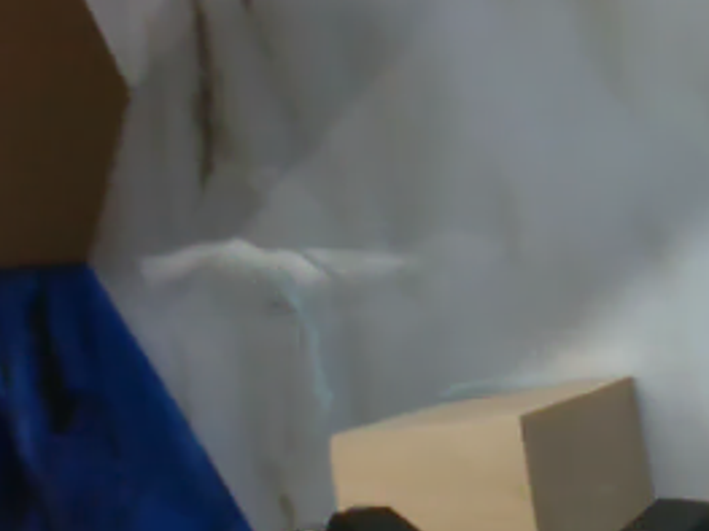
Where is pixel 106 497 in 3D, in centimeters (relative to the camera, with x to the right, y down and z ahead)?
(-8.1, 7.6, 43.1)

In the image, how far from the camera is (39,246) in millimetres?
460

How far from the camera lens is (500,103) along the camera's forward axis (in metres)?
0.35

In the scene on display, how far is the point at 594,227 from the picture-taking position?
337 mm

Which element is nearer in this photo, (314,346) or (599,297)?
(599,297)

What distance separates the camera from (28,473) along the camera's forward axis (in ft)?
1.44

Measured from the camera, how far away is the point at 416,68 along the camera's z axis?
0.37m

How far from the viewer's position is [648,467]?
0.33m

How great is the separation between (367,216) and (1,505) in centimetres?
17.6

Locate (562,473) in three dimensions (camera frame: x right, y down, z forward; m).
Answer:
(0.050, 0.051, 0.296)

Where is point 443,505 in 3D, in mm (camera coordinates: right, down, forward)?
(22, 58, 301)

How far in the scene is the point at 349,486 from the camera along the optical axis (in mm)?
321

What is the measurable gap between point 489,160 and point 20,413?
0.19 m

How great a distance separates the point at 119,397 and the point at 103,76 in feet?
0.37

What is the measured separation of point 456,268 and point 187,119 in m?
0.12

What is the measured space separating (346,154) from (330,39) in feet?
0.12

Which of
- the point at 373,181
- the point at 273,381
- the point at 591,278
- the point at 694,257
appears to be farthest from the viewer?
the point at 273,381

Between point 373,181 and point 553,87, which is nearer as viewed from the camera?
point 553,87

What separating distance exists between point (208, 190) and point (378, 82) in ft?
0.27

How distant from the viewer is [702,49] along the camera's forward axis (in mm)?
312

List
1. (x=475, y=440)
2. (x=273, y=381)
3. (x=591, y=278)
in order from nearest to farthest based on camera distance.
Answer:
(x=475, y=440)
(x=591, y=278)
(x=273, y=381)

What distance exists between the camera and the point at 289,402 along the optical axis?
1.365ft

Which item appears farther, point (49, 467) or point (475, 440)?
point (49, 467)
